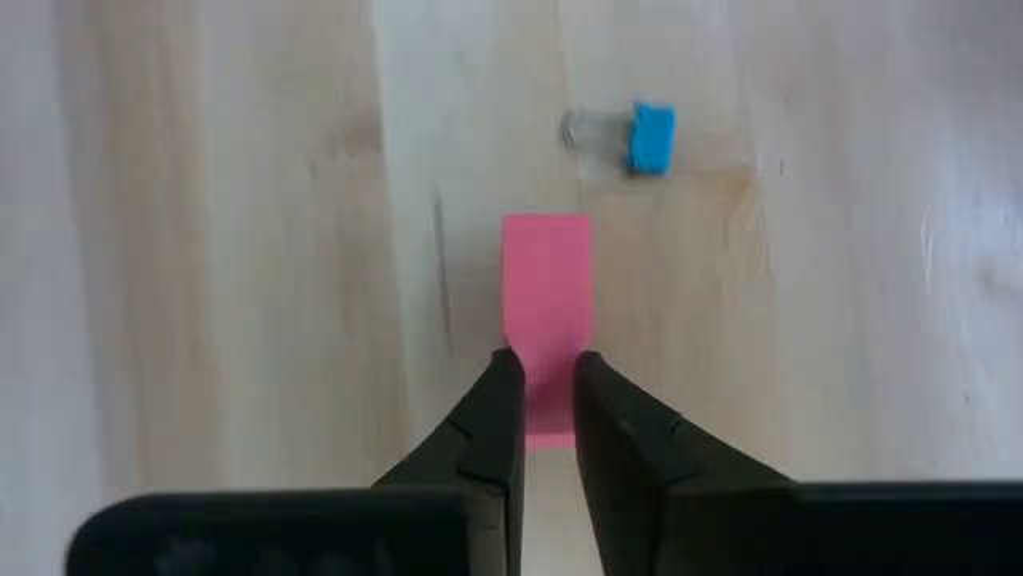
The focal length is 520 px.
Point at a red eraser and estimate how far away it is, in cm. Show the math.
Location: (545, 240)
Opposite edges: (547, 215), (547, 447)
Size in pixels = 447 − 215 = 232 px
Physical size ≈ 4.4 cm
Depth = focal length × physical size / size in pixels = 520 × 4.4 / 232 = 9.9 cm
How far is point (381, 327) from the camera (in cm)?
12.7
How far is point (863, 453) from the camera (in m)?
0.129
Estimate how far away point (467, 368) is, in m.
0.128
